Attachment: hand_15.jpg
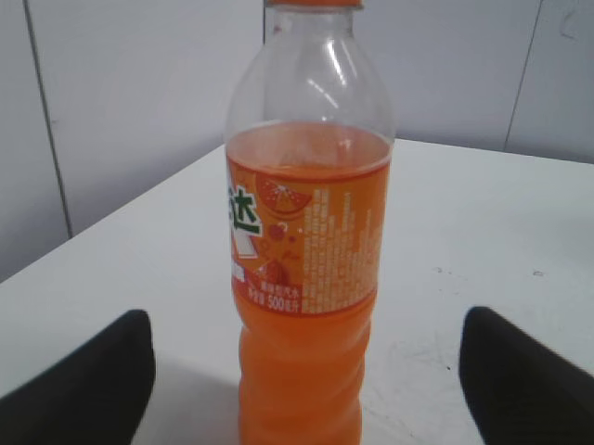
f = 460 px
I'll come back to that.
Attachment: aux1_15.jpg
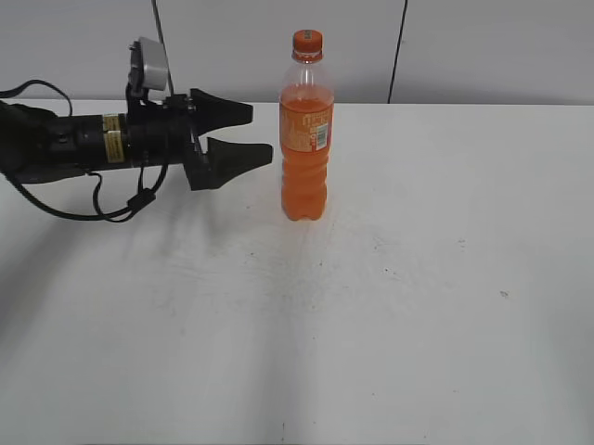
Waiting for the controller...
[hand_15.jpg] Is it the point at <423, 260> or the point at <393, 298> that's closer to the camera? The point at <393, 298>.
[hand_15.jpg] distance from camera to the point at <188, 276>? Approx. 0.341 meters.
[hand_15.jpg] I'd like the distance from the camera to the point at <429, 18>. Approx. 0.673 meters.
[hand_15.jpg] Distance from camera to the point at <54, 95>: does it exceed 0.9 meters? No.
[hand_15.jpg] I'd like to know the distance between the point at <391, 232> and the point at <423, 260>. Approx. 0.053 meters.
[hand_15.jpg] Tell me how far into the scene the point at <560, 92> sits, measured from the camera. Approx. 0.664 meters.
